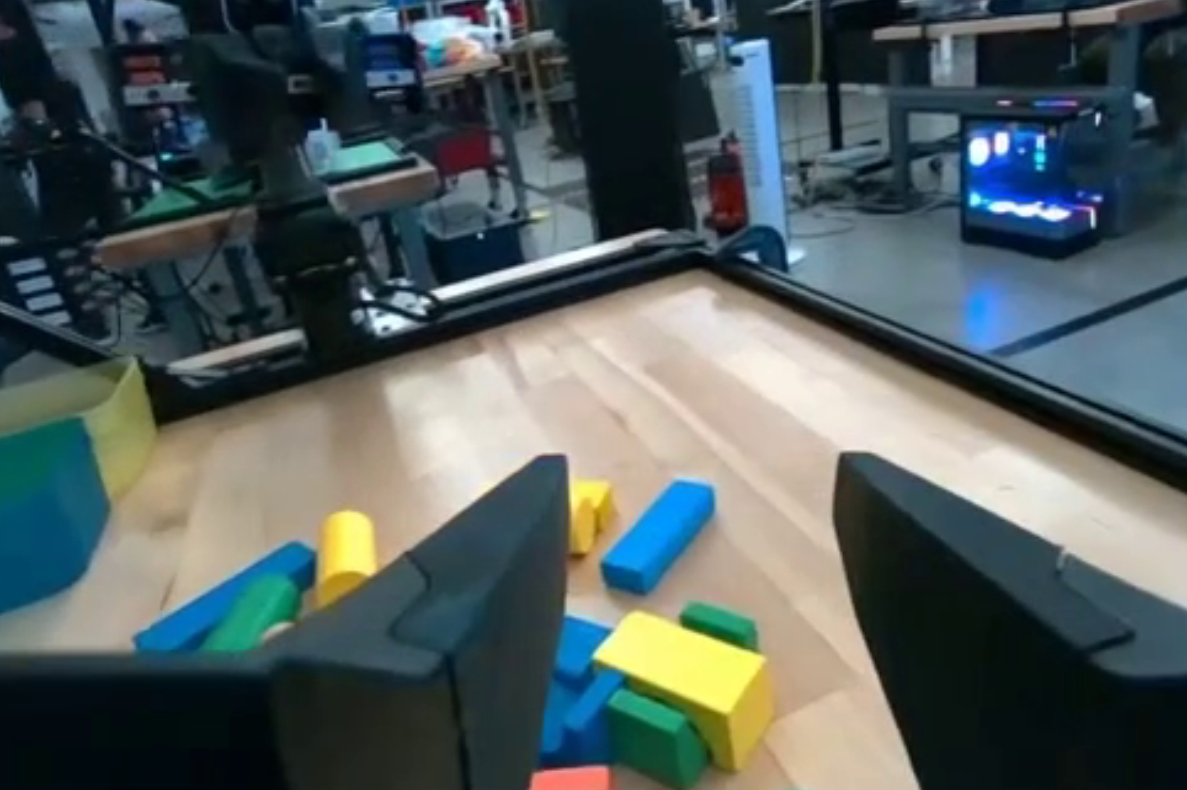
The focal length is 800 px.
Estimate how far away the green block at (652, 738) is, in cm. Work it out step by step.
Real size ≈ 3.7 cm
Opposite edges: (608, 718), (704, 763)
Size in the image = √((704 - 608)² + (763 - 718)²) = 106 px
Distance = focal length × real size / size in the image = 800 × 3.7 / 106 = 27.9 cm
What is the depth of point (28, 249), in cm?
211.4
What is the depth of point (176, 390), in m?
0.700
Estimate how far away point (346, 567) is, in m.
0.395
